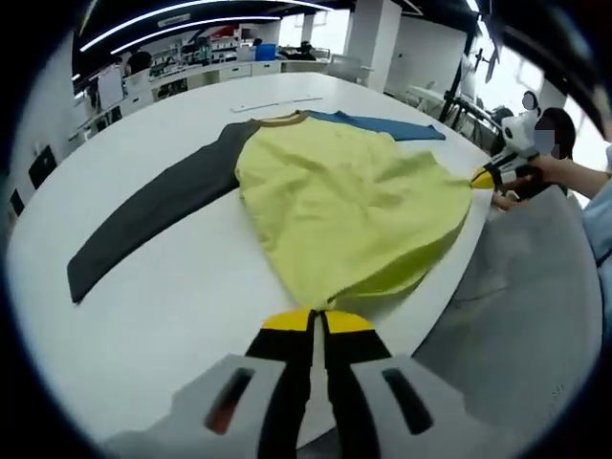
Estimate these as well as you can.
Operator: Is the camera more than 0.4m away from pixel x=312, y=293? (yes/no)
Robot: No
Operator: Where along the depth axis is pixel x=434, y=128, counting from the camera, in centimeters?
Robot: Approximately 52.7cm
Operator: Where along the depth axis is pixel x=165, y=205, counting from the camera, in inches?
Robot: Approximately 8.3in
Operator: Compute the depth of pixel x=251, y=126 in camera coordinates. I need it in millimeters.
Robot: Approximately 353mm
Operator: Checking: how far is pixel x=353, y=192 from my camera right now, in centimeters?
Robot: Approximately 24.6cm
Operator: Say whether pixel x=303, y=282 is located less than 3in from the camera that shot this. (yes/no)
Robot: No
